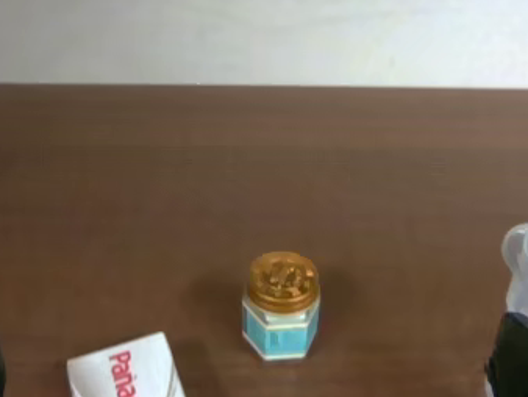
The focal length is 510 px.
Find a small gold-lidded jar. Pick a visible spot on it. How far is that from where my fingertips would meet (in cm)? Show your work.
Where the fingertips would meet: at (247, 343), depth ≈ 9.5 cm
Small gold-lidded jar: at (283, 282), depth ≈ 26.8 cm
Forward = object depth - fingertip depth = 26.8 - 9.5 = 17.3 cm
Right of the fingertips ≈ 1.7 cm
Down from the fingertips ≈ 2.9 cm
Distance = √(forward² + right² + down²) = √(17.3² + 1.7² + 2.9²) = 17.6 cm
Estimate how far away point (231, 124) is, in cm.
53.8
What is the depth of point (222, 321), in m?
0.31
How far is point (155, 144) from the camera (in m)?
0.50
